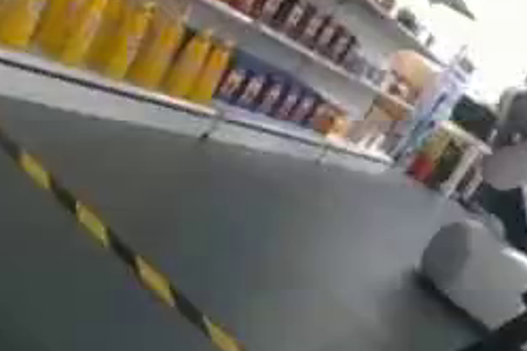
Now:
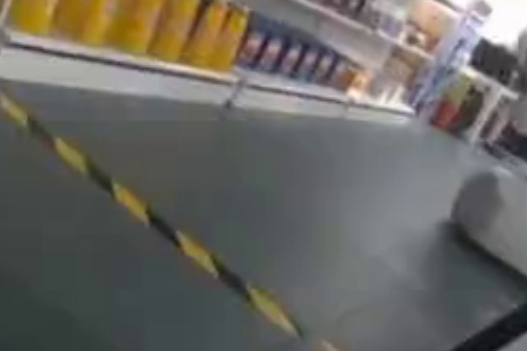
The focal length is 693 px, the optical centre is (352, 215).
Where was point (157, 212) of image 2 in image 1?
[118, 236]
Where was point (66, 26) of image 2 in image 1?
[46, 44]
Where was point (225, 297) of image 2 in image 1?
[180, 327]
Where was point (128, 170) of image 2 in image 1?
[93, 192]
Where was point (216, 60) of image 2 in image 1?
[196, 92]
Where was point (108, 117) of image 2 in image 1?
[80, 138]
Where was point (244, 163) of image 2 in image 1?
[214, 196]
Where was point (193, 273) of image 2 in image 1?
[149, 301]
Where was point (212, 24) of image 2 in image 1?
[195, 56]
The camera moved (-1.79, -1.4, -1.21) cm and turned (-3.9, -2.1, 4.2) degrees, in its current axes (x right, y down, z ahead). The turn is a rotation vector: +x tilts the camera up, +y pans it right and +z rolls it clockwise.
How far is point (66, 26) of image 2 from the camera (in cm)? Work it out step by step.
Match in image 1: (46, 44)
Lens distortion: small
Corrected for the turn = (46, 44) rotated by (3.9, 2.1, -4.2) degrees = (57, 18)
Disparity in x = 57 − 66 = -9 px, too small to triangulate
Depth ≈ 167.0 cm
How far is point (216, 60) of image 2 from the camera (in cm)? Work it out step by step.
Match in image 1: (196, 92)
Lens distortion: small
Corrected for the turn = (196, 92) rotated by (3.9, 2.1, -4.2) degrees = (210, 55)
Disparity in x = 210 − 216 = -6 px, too small to triangulate
Depth ≈ 219.3 cm
